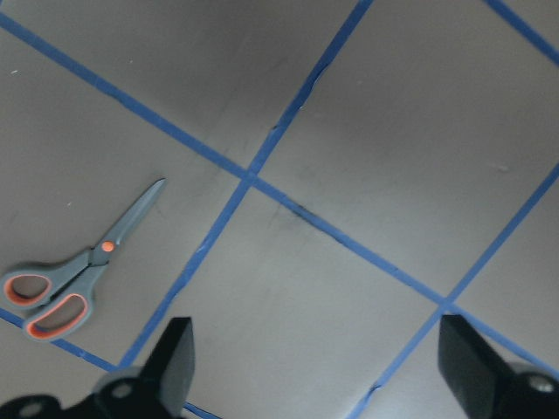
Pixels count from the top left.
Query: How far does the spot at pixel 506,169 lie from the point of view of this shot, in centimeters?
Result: 37.8 cm
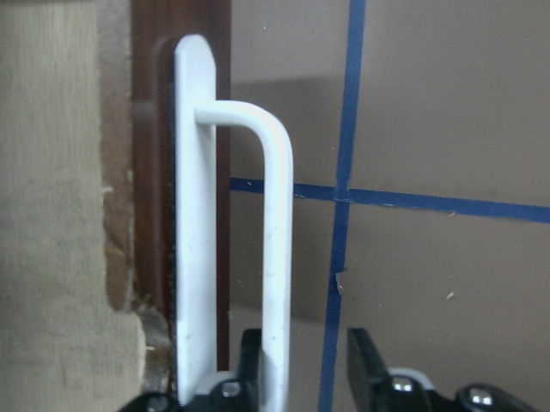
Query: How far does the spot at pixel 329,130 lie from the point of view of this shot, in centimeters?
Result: 27.0 cm
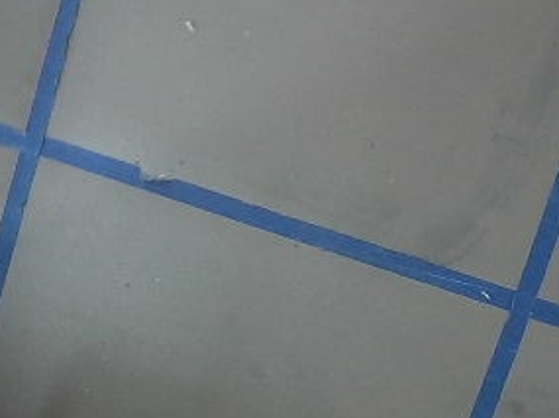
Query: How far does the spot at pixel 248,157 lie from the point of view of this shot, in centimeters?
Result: 43.1 cm
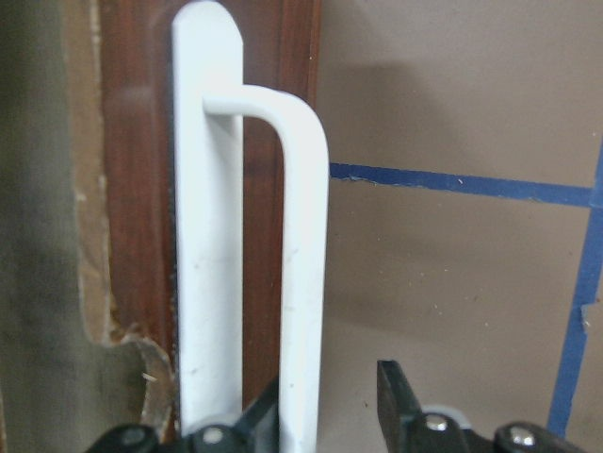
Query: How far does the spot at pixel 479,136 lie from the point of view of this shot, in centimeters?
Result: 23.7 cm
